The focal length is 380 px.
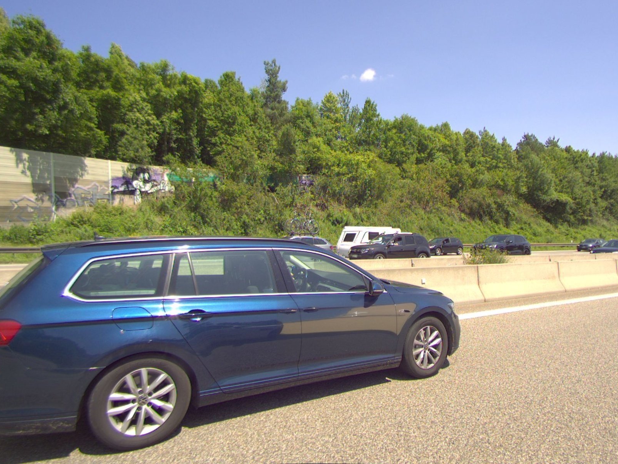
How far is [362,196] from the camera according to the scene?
45044mm

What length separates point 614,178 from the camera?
76.4 metres

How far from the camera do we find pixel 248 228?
108 ft

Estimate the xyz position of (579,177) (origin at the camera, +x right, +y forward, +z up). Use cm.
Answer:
(4843, 6637, 941)

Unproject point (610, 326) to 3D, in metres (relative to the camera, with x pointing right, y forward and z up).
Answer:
(4.96, 6.05, -1.50)

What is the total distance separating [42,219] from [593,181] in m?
81.1

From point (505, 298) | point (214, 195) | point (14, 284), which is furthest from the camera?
point (214, 195)

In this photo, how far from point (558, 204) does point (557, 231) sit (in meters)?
6.35

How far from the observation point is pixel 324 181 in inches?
1615

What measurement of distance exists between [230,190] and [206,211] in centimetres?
259

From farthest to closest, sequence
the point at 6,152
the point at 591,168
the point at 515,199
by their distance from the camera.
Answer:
the point at 591,168 → the point at 515,199 → the point at 6,152

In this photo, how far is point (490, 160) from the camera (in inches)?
2447

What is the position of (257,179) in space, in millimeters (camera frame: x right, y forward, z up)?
(-4715, 35445, 4688)

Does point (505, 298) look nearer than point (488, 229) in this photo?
Yes

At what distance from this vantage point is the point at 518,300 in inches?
330

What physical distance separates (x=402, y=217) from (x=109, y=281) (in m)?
41.5

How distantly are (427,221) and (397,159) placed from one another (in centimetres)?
1207

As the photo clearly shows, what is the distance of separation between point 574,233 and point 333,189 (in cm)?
3988

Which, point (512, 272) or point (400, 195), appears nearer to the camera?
point (512, 272)

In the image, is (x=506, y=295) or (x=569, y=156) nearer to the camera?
(x=506, y=295)

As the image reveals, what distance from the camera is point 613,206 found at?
72609mm

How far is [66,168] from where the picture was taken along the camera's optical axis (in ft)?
91.2

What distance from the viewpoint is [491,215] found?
52.3m
